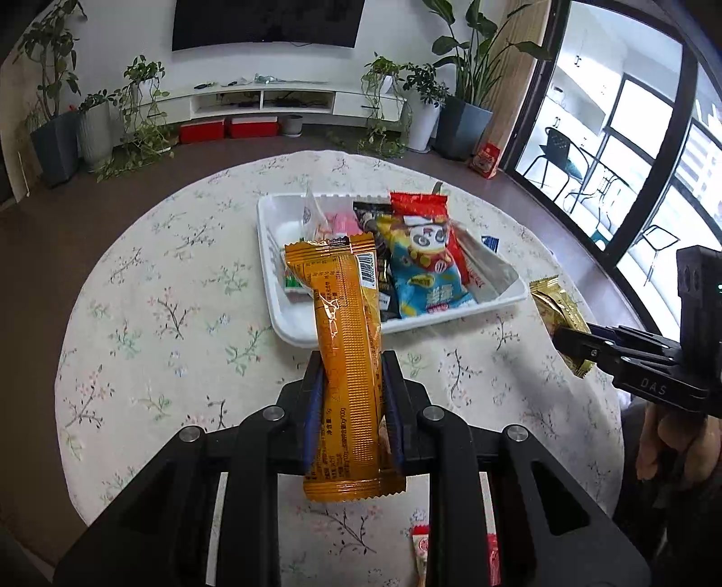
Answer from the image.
Find a gold packet and give the pixel.
(560, 316)

Tell me if pixel (316, 214) is beyond 58cm from the camera. Answer yes or no.
no

Locate the floral cloth and estimate the distance from the camera (centimeters).
(172, 316), 21cm

Point to the blue panda bag.
(427, 271)

